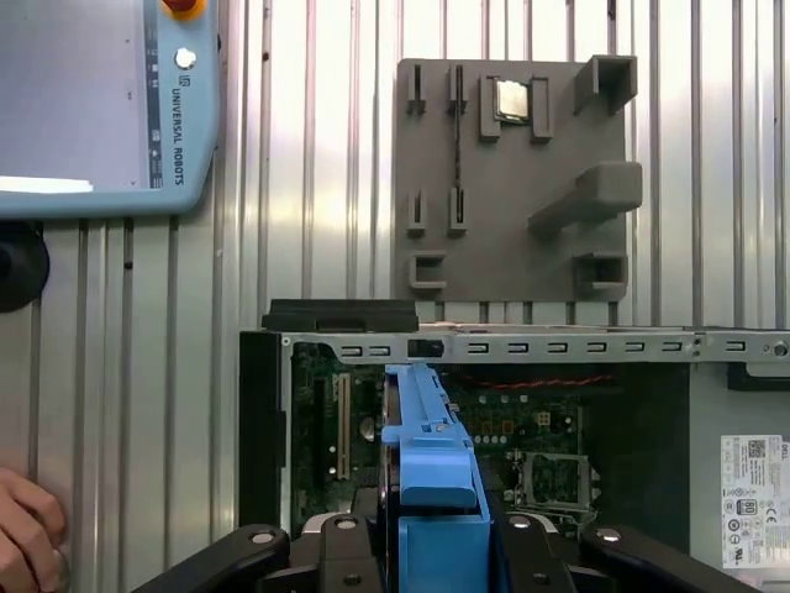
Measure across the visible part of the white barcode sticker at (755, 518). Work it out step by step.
Real span ≈ 7.8 cm
Endpoints: (755, 435), (755, 568)
Apparent span = 568 - 435 = 133 px
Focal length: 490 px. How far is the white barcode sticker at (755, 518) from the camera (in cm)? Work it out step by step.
Depth = focal length * real span / apparent span = 490 * 7.8 / 133 = 28.7 cm
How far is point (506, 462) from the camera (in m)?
0.419
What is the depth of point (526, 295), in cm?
43.9
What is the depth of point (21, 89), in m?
0.403
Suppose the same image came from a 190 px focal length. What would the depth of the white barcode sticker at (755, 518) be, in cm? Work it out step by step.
Depth = focal length * real span / apparent span = 190 * 7.8 / 133 = 11.1 cm
